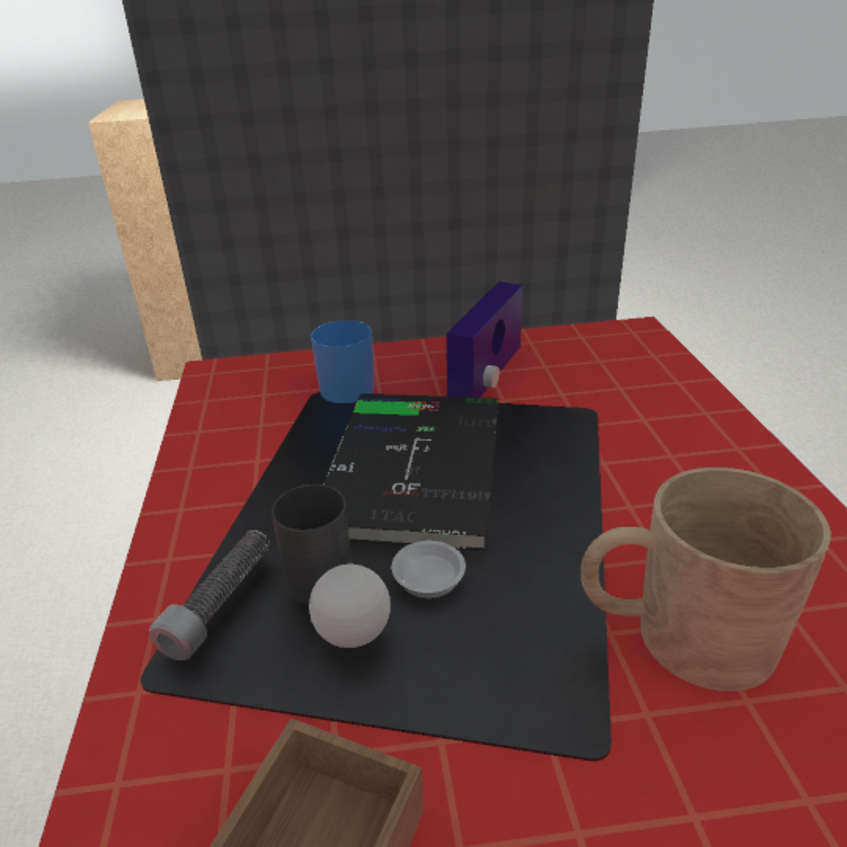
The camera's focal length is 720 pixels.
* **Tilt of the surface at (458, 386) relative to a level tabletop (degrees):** 90 degrees
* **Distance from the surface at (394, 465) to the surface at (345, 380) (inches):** 5.3 inches
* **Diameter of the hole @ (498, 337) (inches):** 1.4 inches
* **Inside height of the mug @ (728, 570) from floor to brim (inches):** 3.7 inches
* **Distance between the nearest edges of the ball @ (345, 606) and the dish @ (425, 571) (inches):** 0.8 inches
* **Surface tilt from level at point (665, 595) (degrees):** 87 degrees
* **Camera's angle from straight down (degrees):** 57 degrees
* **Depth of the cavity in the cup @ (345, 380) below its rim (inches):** 2.3 inches
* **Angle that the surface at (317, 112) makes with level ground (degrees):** 90 degrees
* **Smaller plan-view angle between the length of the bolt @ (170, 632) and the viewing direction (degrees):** 23 degrees
